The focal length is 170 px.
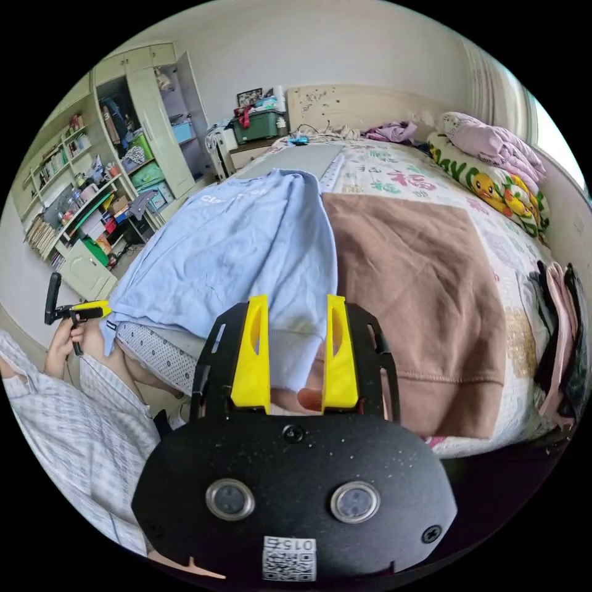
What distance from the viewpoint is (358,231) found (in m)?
0.30

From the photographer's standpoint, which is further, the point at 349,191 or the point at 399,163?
the point at 399,163

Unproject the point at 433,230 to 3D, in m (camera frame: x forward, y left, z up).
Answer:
(0.258, -0.271, 0.134)

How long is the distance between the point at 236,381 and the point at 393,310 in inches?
8.48

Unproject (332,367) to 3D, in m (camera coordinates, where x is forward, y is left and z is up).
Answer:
(0.072, -0.017, -0.029)

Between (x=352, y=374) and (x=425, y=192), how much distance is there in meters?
0.86

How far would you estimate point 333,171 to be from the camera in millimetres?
712

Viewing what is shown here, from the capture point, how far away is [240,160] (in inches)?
69.70

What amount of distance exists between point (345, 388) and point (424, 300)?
219 millimetres

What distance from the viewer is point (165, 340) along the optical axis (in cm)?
31.2

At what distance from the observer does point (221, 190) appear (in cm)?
73.0

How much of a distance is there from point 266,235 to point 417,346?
0.41 metres

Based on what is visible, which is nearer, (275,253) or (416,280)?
(416,280)

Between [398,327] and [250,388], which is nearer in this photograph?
[250,388]

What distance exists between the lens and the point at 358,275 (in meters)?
0.26

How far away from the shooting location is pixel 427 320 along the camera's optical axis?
0.19m

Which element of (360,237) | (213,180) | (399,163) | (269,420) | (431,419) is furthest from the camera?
(213,180)

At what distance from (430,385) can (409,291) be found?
13.0 cm

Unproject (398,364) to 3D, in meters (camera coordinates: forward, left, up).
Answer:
(0.175, -0.122, -0.074)

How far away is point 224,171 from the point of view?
2.08m

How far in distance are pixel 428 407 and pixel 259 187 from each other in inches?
34.78

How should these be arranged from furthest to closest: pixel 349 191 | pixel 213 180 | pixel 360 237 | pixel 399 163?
pixel 213 180, pixel 399 163, pixel 349 191, pixel 360 237

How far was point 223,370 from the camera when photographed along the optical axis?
0.07 m
